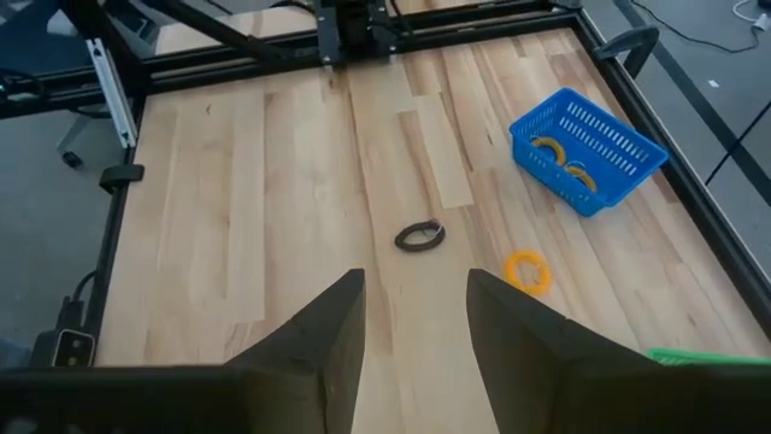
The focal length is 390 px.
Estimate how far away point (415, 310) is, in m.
0.441
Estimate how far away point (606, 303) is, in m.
0.432
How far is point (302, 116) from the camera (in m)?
0.597
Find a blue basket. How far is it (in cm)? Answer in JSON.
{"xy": [588, 147], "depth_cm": 52.5}
